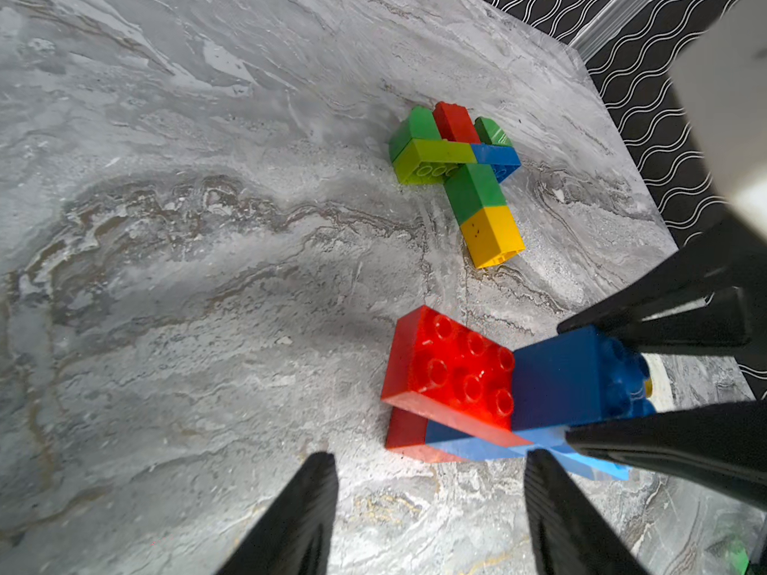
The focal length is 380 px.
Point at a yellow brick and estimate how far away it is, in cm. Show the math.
Pixel: (490, 229)
Edges: (481, 208), (502, 262)
Size in the image = sqrt((502 - 481)^2 + (262 - 208)^2) = 58 px
Actual size: about 4.3 cm
Distance = focal length * actual size / size in the image = 380 * 4.3 / 58 = 28.2 cm
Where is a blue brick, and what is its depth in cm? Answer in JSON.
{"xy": [501, 156], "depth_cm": 35.0}
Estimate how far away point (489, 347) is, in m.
0.152
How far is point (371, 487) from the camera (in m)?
0.200
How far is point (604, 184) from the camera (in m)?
0.552
